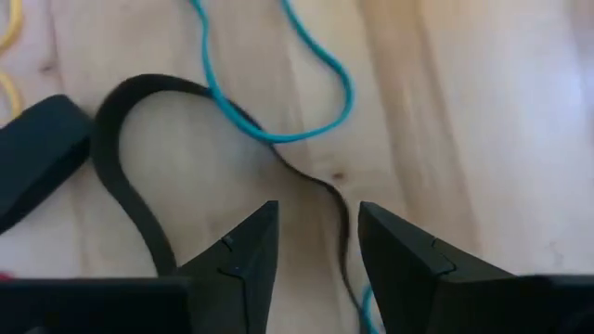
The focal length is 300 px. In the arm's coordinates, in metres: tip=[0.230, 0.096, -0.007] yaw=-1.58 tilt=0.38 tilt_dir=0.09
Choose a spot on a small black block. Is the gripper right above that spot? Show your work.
Small black block: at (32, 158)
Going straight down, the gripper lands at: (324, 213)
Error right in the image ≈ -0.098 m
Error up in the image ≈ 0.020 m
Image right, in the arm's axes = (cos(yaw), sin(yaw)) = (cos(-1.58), sin(-1.58)) = (-0.009, -1.000)
Image up, in the arm's axes = (-sin(yaw), cos(yaw)) = (1.000, -0.009)
Move = error right × image right + error up × image up = -0.098 × (-0.009, -1.000) + 0.020 × (1.000, -0.009) = (0.021, 0.098) m
New position = tip + move = (0.230, 0.096) + (0.021, 0.098) = (0.251, 0.194) m
Distance to move = √(0.021² + 0.098²) = 0.100 m
Lined up (within 0.02 m)? 0.100 ≥ 0.02, so no
